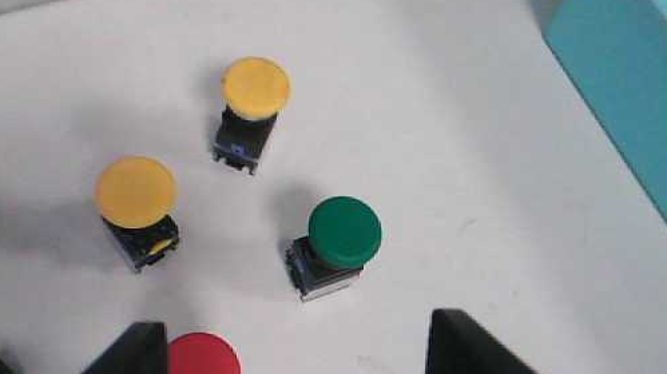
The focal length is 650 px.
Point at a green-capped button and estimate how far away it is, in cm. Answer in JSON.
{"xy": [345, 230], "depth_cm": 34.1}
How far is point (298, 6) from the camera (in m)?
0.488
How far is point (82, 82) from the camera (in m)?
0.435
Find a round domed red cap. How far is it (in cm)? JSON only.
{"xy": [202, 359], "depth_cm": 30.2}
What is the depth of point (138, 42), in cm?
45.4
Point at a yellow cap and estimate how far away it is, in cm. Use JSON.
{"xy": [137, 189], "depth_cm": 33.0}
